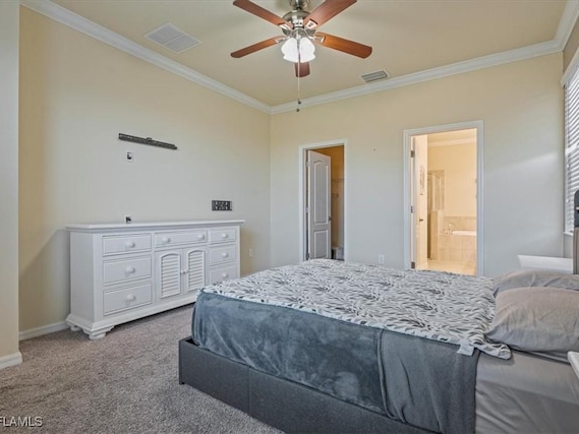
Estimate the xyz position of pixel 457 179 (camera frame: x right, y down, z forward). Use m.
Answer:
(3.76, -0.84, 6.81)

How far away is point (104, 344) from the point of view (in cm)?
249

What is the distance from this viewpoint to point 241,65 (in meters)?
3.66

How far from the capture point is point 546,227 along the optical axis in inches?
124

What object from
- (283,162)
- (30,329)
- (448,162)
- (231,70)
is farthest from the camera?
(448,162)

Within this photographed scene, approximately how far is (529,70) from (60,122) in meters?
4.62

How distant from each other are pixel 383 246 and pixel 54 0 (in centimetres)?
414

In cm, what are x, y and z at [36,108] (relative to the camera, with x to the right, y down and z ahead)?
(-211, -91, 264)

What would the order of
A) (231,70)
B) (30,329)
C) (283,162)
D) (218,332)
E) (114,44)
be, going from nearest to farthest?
(218,332) < (30,329) < (114,44) < (231,70) < (283,162)

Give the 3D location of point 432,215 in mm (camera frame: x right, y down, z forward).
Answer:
(3226, -24, 6855)

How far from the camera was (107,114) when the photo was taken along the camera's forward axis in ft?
10.1

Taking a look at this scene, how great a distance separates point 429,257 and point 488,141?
370 cm

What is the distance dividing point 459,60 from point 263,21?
7.46 ft

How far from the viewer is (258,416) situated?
60.1 inches

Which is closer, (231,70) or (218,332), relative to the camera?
(218,332)

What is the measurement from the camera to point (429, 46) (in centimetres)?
318

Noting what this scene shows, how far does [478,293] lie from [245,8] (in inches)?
92.3

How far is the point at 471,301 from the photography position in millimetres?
1608

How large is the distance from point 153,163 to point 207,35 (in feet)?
4.73

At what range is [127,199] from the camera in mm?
3239

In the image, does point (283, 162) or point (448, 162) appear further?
point (448, 162)

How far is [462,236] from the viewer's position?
6.25 meters

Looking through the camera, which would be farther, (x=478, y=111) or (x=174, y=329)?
(x=478, y=111)
